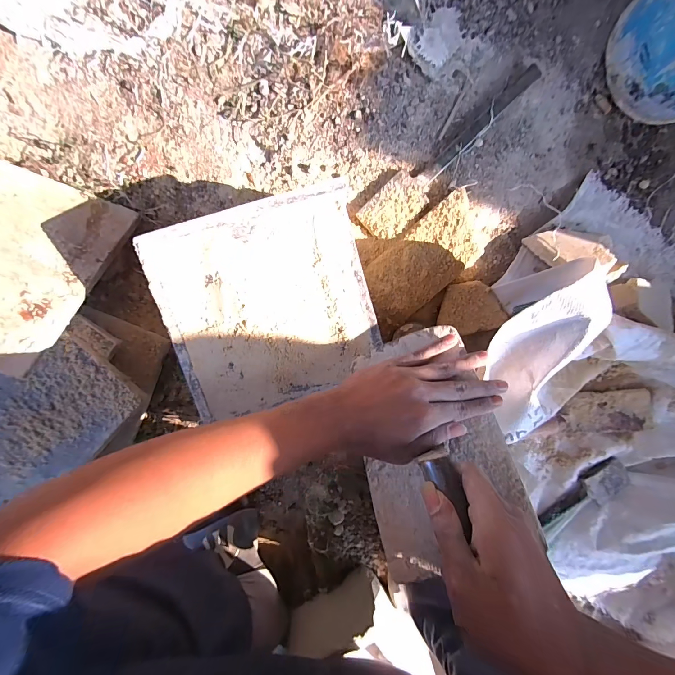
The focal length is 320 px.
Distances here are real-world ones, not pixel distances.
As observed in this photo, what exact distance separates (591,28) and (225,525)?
90.5 cm

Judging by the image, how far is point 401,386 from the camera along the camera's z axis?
30.3 cm

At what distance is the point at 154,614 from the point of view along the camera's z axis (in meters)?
0.349

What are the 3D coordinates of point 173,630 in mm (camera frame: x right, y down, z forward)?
(-181, 324, 351)

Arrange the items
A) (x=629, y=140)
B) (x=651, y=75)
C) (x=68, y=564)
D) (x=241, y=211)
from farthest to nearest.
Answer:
(x=629, y=140) > (x=651, y=75) > (x=241, y=211) > (x=68, y=564)

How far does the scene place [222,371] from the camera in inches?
14.33

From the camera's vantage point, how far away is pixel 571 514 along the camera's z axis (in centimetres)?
54.4

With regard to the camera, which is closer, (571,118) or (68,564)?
(68,564)

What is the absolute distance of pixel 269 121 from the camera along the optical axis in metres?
0.449

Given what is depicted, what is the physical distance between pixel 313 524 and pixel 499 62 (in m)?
0.756

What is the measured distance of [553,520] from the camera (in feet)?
1.790

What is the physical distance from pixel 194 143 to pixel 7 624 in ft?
1.689

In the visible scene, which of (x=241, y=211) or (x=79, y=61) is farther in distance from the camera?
(x=79, y=61)

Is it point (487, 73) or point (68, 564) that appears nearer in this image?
point (68, 564)

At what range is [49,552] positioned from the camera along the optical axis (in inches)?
7.28

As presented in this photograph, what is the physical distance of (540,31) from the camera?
1.479 ft

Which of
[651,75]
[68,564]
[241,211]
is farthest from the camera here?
[651,75]

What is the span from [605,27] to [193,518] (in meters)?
0.786

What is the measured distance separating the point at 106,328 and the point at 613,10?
2.792 feet

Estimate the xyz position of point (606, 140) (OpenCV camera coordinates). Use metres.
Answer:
(0.402, -0.294, 0.474)

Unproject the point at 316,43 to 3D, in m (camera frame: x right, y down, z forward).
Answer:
(-0.029, -0.392, 0.423)

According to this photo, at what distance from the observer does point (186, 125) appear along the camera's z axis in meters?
0.450

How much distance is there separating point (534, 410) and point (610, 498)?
12.87 inches
